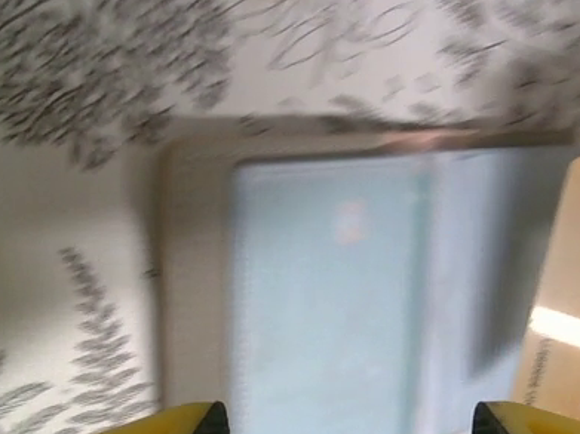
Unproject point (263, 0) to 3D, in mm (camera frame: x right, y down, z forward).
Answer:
(-6, -47, 127)

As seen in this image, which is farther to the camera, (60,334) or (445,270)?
(445,270)

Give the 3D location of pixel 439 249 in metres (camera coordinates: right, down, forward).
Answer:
(0.043, 0.009, 0.163)

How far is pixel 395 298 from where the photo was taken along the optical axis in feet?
0.513

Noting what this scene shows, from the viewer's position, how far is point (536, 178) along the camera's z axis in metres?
0.185

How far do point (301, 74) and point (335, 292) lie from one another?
0.176 ft

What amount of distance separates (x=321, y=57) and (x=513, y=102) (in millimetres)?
83

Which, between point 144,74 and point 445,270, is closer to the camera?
point 144,74

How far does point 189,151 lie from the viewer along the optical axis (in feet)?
0.401

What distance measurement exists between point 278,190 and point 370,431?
0.078 meters

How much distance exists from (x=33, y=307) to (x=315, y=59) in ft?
0.266

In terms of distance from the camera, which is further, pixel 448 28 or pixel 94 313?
pixel 448 28

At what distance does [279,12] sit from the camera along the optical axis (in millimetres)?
130

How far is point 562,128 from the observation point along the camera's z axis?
208mm

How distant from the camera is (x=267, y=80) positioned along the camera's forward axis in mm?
132

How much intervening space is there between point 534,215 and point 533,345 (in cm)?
4.4

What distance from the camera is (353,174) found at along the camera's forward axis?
5.54 inches

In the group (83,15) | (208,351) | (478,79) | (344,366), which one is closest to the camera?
(83,15)

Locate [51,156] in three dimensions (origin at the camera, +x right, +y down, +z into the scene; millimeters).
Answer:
(-43, -11, 109)

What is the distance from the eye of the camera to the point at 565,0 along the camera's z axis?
0.636 ft

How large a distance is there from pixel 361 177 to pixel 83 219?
64 mm

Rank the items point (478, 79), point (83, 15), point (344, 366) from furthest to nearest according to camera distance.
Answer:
point (478, 79), point (344, 366), point (83, 15)

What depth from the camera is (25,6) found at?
0.334 ft
